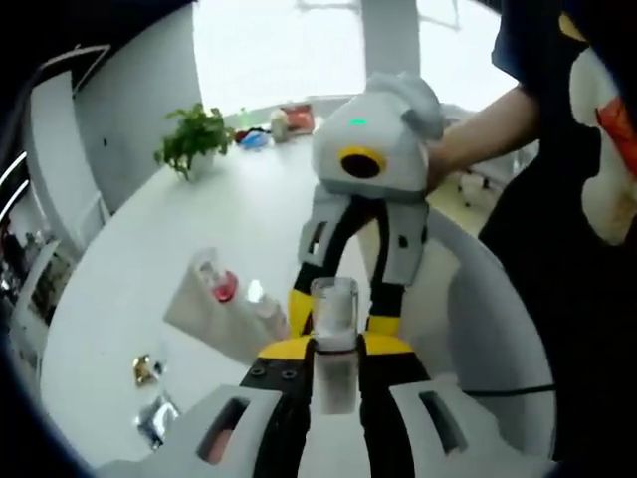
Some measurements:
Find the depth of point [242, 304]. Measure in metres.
0.231

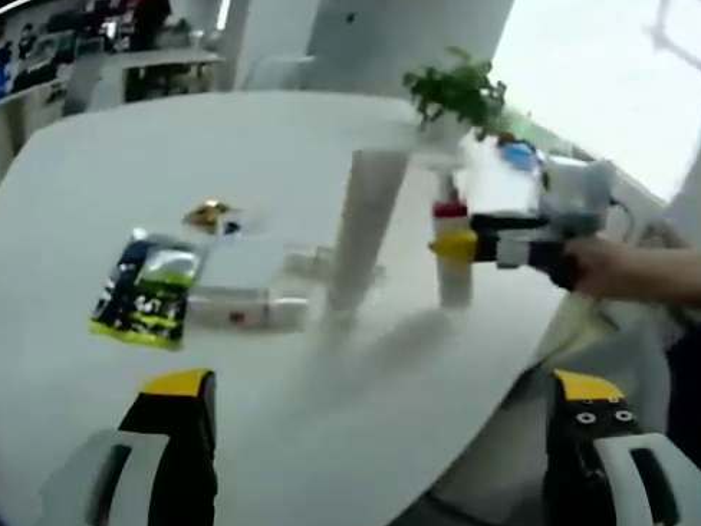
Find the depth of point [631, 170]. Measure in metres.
1.402

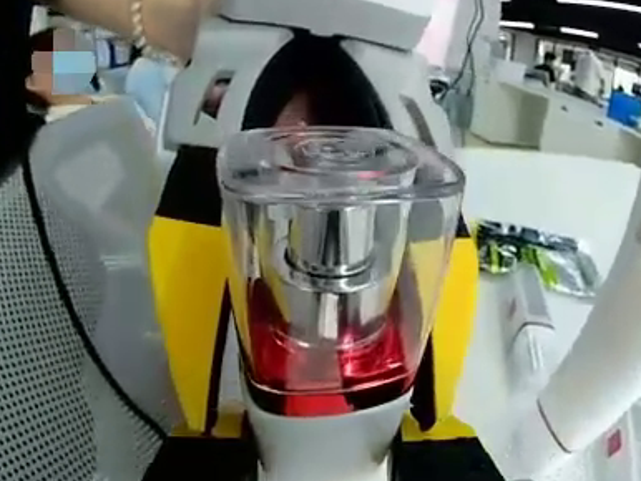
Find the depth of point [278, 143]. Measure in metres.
0.070

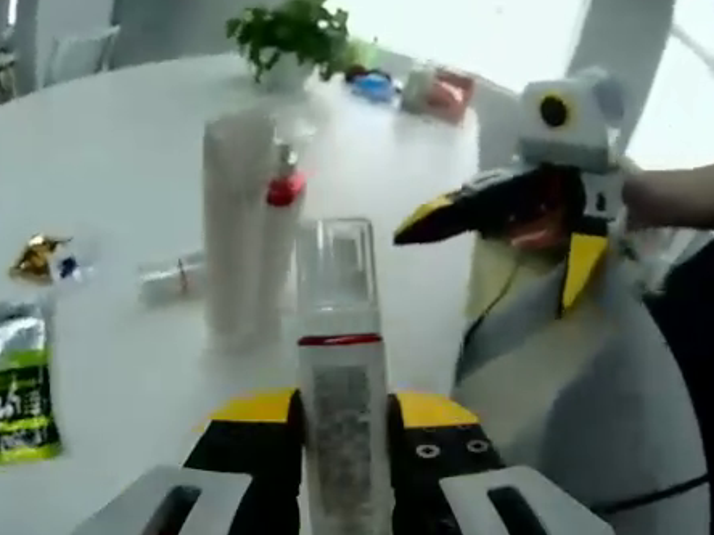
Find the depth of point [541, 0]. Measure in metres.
1.485

